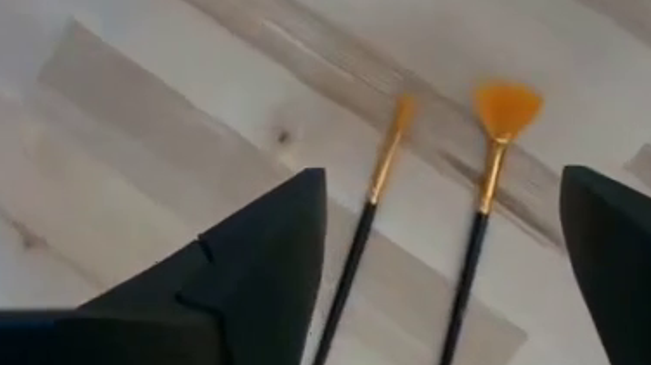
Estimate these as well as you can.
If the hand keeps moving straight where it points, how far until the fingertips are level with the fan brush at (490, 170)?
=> 9.2 centimeters from the fingertips.
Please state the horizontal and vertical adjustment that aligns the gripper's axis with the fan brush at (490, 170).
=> It's 2.2 centimeters to the right and 4.3 centimeters down in the gripper's frame.
